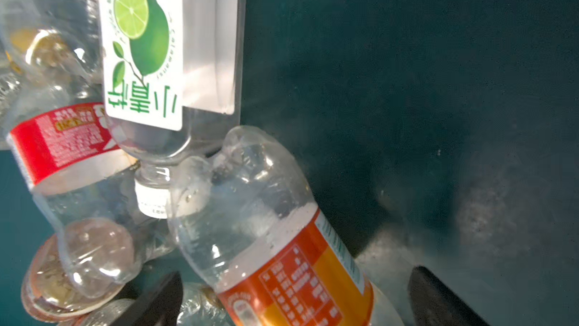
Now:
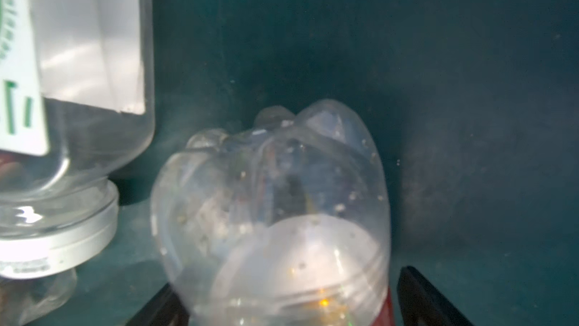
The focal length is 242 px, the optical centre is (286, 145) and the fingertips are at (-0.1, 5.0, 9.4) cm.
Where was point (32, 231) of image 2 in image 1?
[164, 184]
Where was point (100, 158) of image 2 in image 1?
[203, 144]
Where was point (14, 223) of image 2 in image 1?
[156, 177]
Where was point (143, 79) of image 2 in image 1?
[235, 89]
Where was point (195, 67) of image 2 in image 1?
[270, 79]
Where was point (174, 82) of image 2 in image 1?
[254, 91]
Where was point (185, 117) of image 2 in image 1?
[259, 116]
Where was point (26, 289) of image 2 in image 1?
[152, 235]
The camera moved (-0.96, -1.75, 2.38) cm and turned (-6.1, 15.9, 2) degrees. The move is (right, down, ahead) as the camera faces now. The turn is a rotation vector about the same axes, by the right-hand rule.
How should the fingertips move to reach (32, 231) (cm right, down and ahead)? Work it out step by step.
In image 1: (164, 184)
Lens distortion: small
With the camera's turn undone = (164, 184) rotated by (6.1, -15.9, -2) degrees = (67, 170)
Parallax in y = 170 - 231 = -61 px
Pixels from centre = 170 - 145 = 25 px
Depth = (focal length * move down - pixels from centre * move ahead) / parallax = (242 * (-1.75) - 25 * 2.38) / (-61) = (-423.5 - 59.5) / (-61) = -483 / (-61) = 7.9 cm
Right of the camera = (x - centre x) * depth / focal length = (32 - 286) * 7.9 / 242 = -8.3 cm
Down from the camera = (y - centre y) * depth / focal length = (231 - 145) * 7.9 / 242 = 2.8 cm
Offset = (right, down, depth) - fingertips = (-8.3, 2.8, 7.9) - (-0.1, 5.0, 9.4) = (-8.2, -2.2, -1.5) cm
If I closed now, would that point be between the fingertips? no
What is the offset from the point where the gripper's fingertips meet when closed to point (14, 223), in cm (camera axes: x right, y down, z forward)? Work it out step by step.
In image 1: (156, 177)
Lens distortion: small
With the camera's turn undone = (156, 177) rotated by (6.1, -15.9, -2) degrees = (55, 162)
Parallax in y = 162 - 223 = -61 px
Pixels from centre = 162 - 145 = 17 px
Depth = (focal length * move down - pixels from centre * move ahead) / parallax = (242 * (-1.75) - 17 * 2.38) / (-61) = (-423.5 - 40.46) / (-61) = -463.96 / (-61) = 7.6 cm
Right of the camera ~ -8.6 cm
Down from the camera ~ 2.3 cm
Offset = (right, down, depth) - fingertips = (-8.6, 2.3, 7.6) - (-0.1, 5.0, 9.4) = (-8.5, -2.7, -1.8) cm
If I closed now, would that point be between the fingertips? no
